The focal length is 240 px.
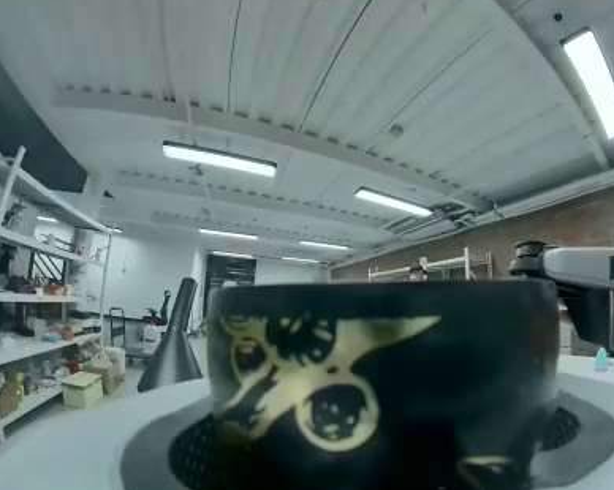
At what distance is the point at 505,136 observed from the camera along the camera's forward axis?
5.445 ft

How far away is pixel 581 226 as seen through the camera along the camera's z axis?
1.627m

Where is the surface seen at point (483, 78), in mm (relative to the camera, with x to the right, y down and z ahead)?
(1178, -1268, 1218)

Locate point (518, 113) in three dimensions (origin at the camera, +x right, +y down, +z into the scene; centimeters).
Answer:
(168.2, -118.7, 135.3)

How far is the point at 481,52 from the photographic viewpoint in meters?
1.043

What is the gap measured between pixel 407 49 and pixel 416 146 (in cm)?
111.5

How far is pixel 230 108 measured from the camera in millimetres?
2088

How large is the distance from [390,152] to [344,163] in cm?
52.6

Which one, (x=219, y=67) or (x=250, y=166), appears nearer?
(x=219, y=67)

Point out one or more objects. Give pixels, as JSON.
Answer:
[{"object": "bottle", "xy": [385, 438]}]

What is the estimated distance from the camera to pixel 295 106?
198.9 centimetres

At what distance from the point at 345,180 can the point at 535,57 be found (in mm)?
2517

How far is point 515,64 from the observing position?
0.992m

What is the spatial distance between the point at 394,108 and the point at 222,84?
143.9cm

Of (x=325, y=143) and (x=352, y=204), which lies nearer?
(x=325, y=143)

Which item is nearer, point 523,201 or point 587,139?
point 587,139

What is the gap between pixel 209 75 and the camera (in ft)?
5.647

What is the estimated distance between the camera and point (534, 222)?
227.8cm
